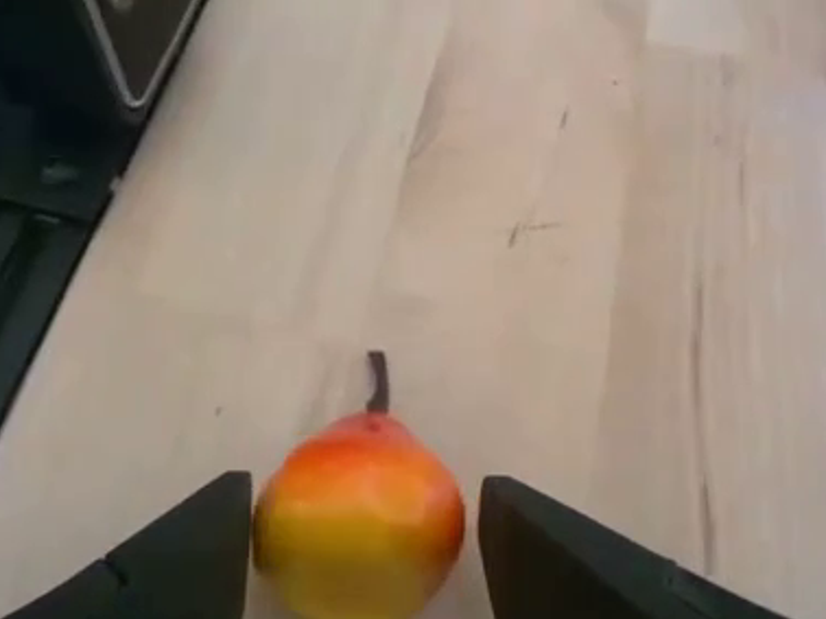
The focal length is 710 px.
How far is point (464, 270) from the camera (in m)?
0.14
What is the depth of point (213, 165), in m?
0.15
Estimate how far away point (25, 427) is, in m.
0.13
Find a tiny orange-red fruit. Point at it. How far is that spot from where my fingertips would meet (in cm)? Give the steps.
Where the fingertips would meet: pixel (382, 500), depth ~ 10.9 cm
Tiny orange-red fruit: pixel (359, 508), depth ~ 9.6 cm
Forward = object depth - fingertip depth = 9.6 - 10.9 = -1.3 cm
Right of the fingertips ~ -0.4 cm
Down from the fingertips ~ -0.1 cm
Distance = sqrt(forward**2 + right**2 + down**2) = sqrt((-1.3)**2 + (-0.4)**2 + (-0.1)**2) = 1.4 cm
